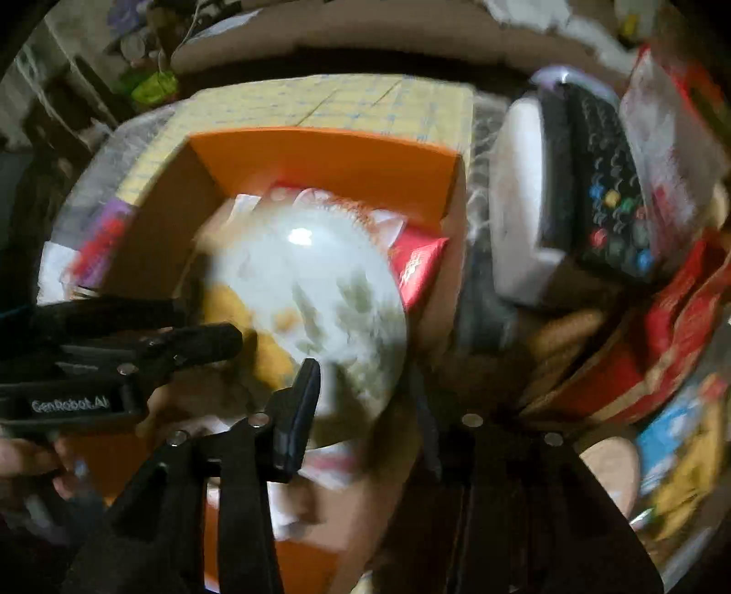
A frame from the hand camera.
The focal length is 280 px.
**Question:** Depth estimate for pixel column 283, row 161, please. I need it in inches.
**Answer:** Its depth is about 7.9 inches.

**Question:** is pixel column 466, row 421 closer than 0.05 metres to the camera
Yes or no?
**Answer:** no

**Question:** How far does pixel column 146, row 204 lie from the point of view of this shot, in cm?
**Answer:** It's 17.8 centimetres away.

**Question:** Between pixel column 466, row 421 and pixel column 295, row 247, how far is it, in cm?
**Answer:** I get 16.6 centimetres.

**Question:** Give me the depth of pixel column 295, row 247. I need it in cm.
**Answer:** Approximately 20.2 centimetres.

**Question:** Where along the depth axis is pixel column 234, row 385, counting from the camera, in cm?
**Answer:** 18.7 centimetres from the camera.

